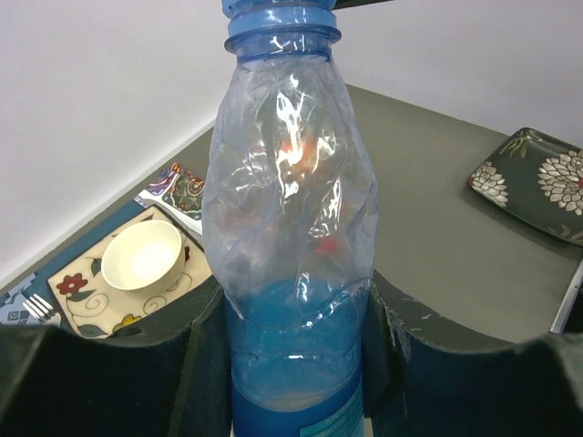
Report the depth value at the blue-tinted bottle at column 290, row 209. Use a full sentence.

In camera coordinates, the blue-tinted bottle at column 290, row 209 has a depth of 89 millimeters.

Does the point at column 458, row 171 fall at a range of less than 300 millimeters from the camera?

No.

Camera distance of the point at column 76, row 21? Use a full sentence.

In this image, the depth of the point at column 76, row 21 is roughly 542 millimeters.

